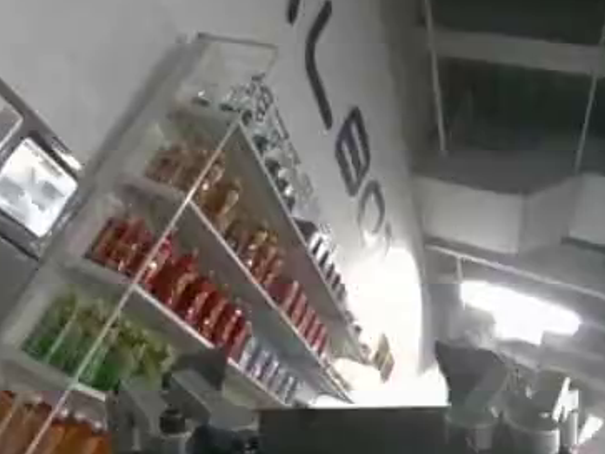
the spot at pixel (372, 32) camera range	3.49 meters
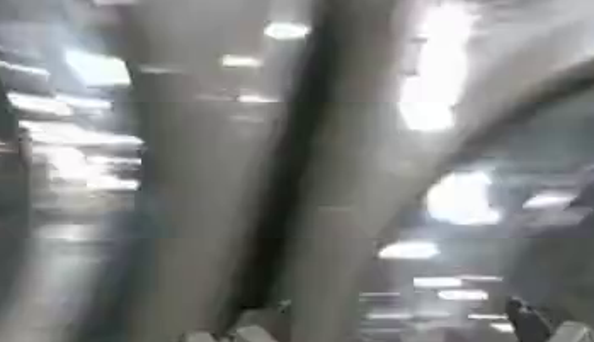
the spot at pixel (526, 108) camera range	0.42 meters
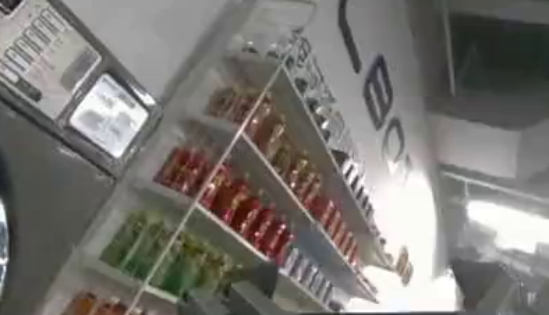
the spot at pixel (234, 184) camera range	2.04 meters
